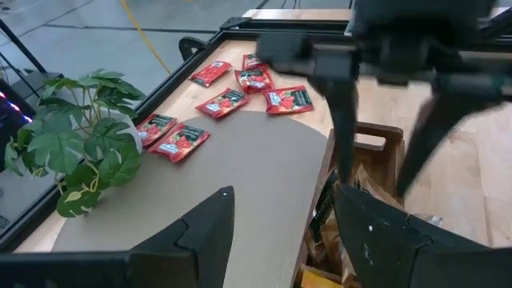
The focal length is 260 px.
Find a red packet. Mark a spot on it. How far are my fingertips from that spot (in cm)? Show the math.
Where the fingertips would meet: at (282, 192), depth ≈ 11.0 cm
Red packet: at (230, 100), depth ≈ 44.7 cm
Ahead = object depth − fingertip depth = 44.7 − 11.0 = 33.7 cm
Right of the fingertips ≈ -5.9 cm
Down from the fingertips ≈ -9.9 cm
Total distance = √(ahead² + right² + down²) = √(33.7² + (-5.9)² + (-9.9)²) = 35.6 cm
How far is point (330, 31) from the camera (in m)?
0.539
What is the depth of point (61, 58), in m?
3.131
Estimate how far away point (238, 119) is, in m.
0.417
